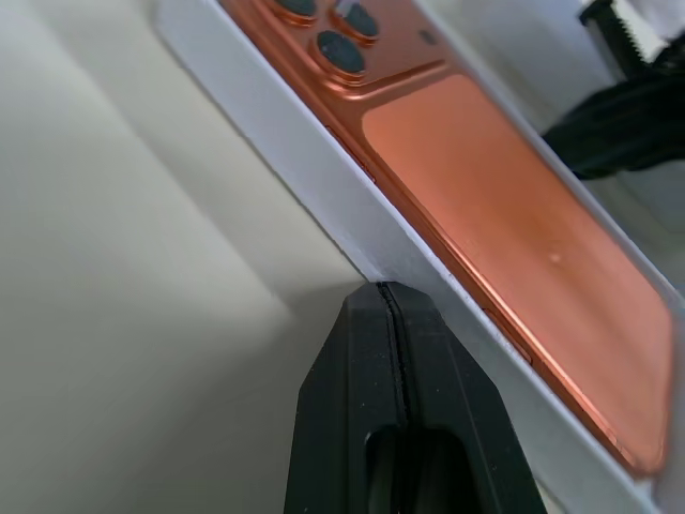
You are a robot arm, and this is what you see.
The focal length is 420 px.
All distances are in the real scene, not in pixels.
[INFO] distance from pixel [212, 351] to pixel [353, 147]: 0.052 m
[INFO] camera depth of pixel [469, 122]: 0.126 m
[INFO] pixel [124, 311] range from camera: 0.078 m
[INFO] distance camera to pixel [212, 351]: 0.081 m
[INFO] pixel [353, 147] depth value: 0.093 m
[INFO] range to pixel [136, 284]: 0.081 m
[INFO] dist pixel [352, 229] to pixel [275, 306]: 0.025 m
